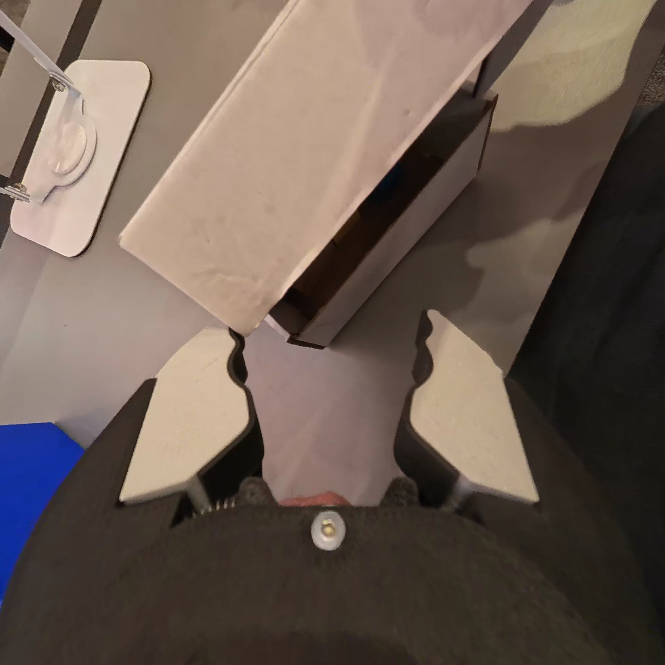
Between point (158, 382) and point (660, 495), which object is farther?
point (660, 495)

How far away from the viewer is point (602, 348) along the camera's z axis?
0.481 ft

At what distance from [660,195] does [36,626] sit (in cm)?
28.1

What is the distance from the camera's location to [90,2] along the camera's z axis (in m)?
0.362

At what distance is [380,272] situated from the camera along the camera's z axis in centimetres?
17.9

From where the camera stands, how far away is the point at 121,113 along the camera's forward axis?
12.14 inches

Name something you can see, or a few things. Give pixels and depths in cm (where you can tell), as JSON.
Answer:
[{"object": "grey table", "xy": [102, 324], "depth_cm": 28.4}, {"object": "blue cube", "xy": [386, 185]}, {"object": "white mailer box", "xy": [403, 237], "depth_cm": 16.8}]

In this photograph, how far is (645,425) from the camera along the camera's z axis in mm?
127

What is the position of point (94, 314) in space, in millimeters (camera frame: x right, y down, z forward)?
(-246, -19, 290)

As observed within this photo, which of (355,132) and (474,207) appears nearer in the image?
(355,132)

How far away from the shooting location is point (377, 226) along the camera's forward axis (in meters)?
0.201

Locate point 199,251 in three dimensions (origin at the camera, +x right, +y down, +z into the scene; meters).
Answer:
(-0.045, -0.027, 0.095)

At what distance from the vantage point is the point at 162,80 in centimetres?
29.7

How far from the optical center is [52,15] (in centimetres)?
38.8

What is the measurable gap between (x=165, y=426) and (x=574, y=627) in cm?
8.4

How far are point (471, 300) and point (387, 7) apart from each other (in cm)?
13.9

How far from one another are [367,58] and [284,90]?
0.027 m

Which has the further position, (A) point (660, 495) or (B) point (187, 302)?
(B) point (187, 302)
